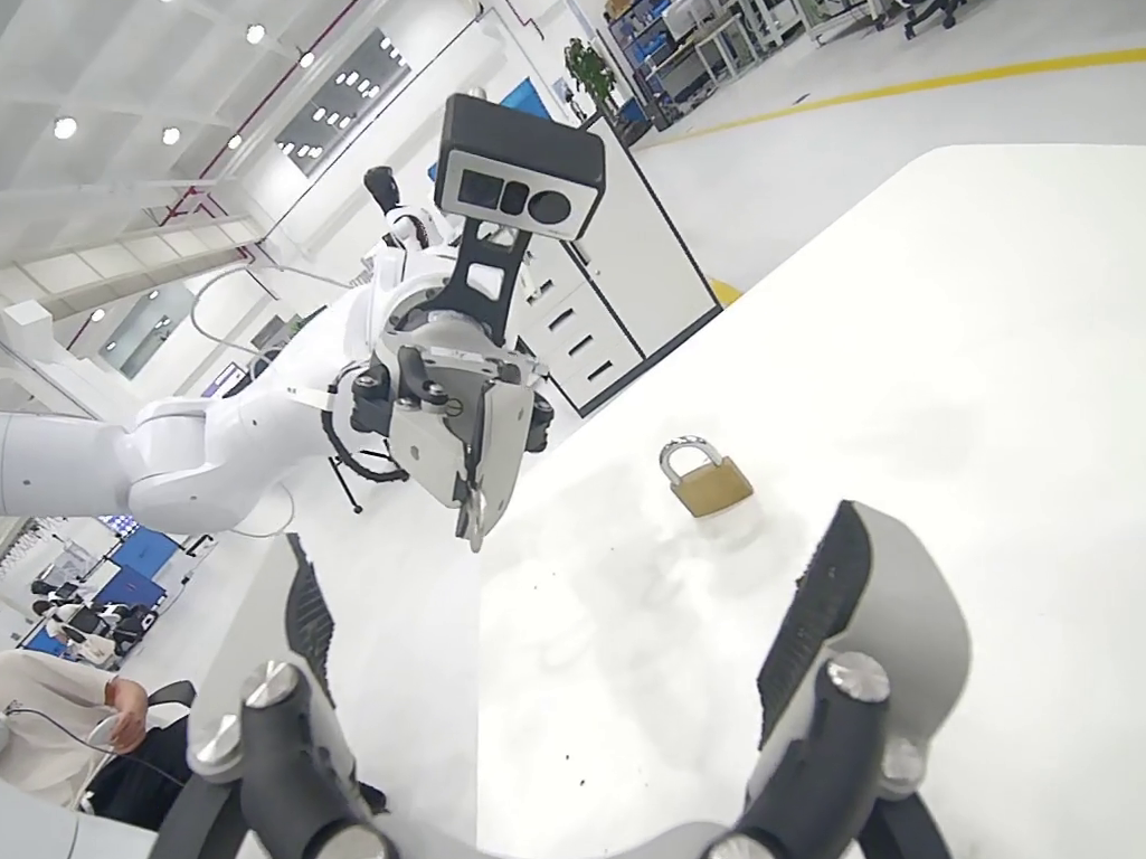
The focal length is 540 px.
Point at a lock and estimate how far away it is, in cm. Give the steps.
Position in the image: (707, 484)
Endpoints: (674, 495), (726, 456)
Apparent size = √((726 − 674)² + (495 − 456)²) = 65 px
Actual size ≈ 4.2 cm
Depth = focal length × actual size ÷ apparent size = 540 × 4.2 ÷ 65 = 34.9 cm
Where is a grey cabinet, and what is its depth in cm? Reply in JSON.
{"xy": [589, 326], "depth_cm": 199.5}
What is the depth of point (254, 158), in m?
5.273
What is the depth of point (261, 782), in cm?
7.0
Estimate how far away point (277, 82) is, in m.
5.058
